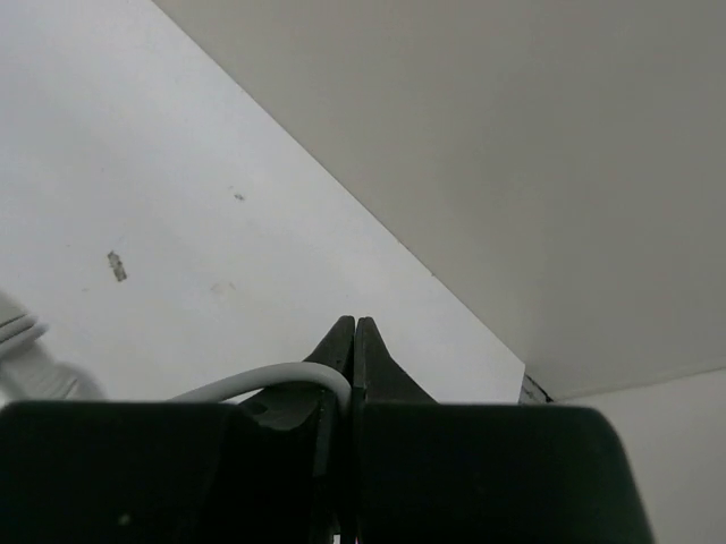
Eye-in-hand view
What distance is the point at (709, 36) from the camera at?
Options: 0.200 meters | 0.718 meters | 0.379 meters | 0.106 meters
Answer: 0.379 meters
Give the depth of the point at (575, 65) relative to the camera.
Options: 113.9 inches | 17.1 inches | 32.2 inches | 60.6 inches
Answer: 17.1 inches
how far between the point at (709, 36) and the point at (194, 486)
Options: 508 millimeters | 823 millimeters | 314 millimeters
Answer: 508 millimeters
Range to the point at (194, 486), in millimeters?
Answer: 30 millimeters
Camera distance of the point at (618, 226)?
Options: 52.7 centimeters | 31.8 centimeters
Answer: 52.7 centimeters
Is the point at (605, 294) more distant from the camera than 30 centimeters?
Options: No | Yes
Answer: Yes
